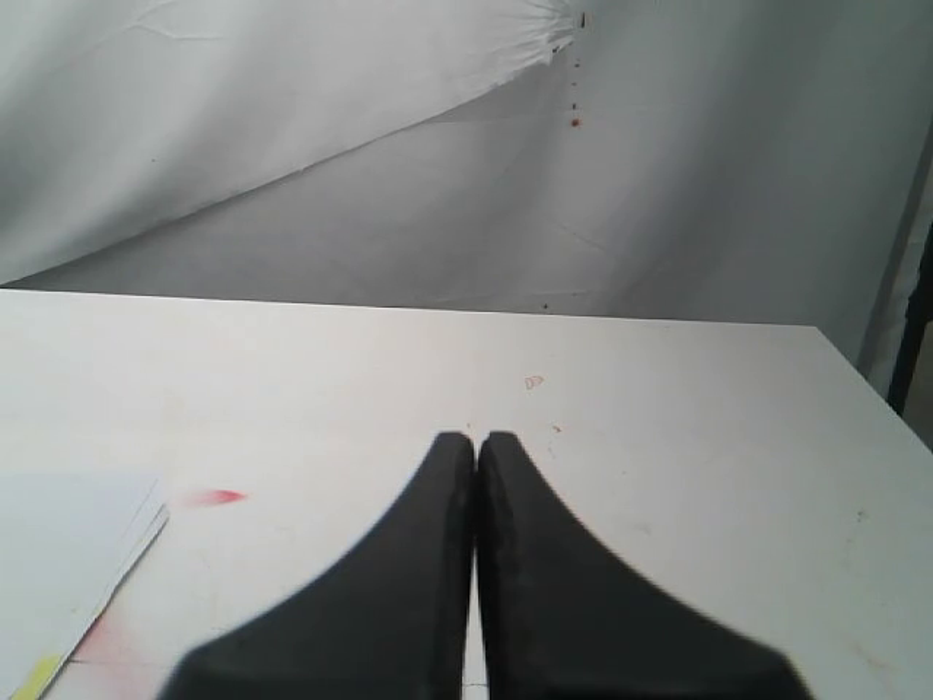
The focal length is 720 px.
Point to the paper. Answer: (x=75, y=543)
